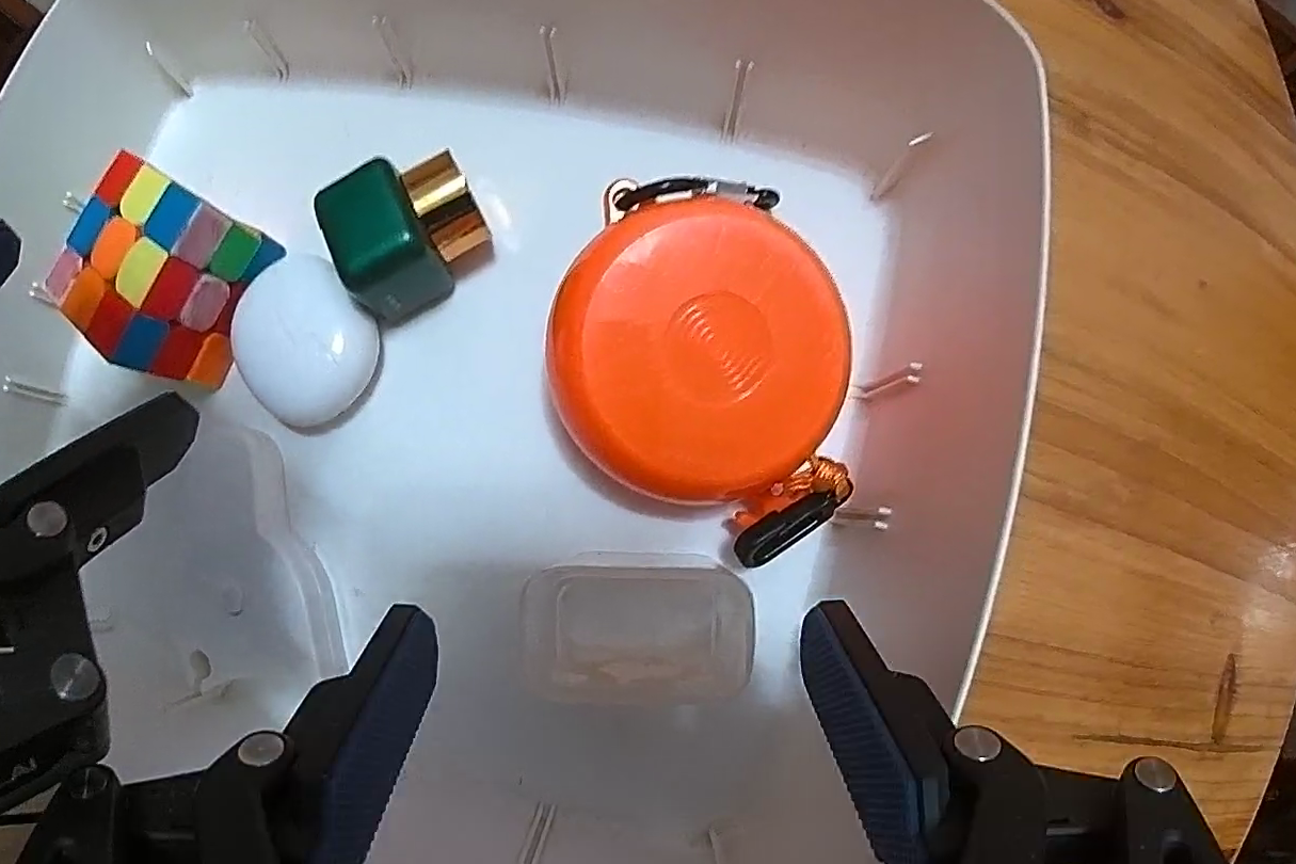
Side to side, the width of the orange case is about 2.8 inches.
Of the multicoloured puzzle cube and the white bin, the camera is closer to the multicoloured puzzle cube.
